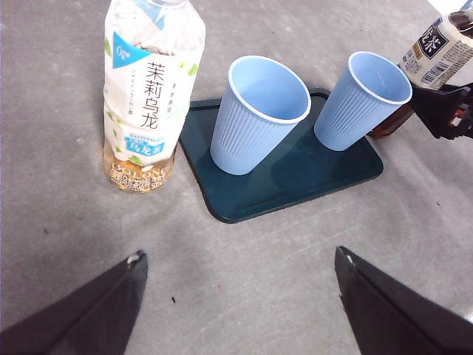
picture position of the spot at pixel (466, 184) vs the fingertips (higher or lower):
Higher.
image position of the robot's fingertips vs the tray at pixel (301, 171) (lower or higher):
Lower.
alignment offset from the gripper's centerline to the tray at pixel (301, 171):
Right: 0.071 m; down: 0.066 m.
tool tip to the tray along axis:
0.282 m.
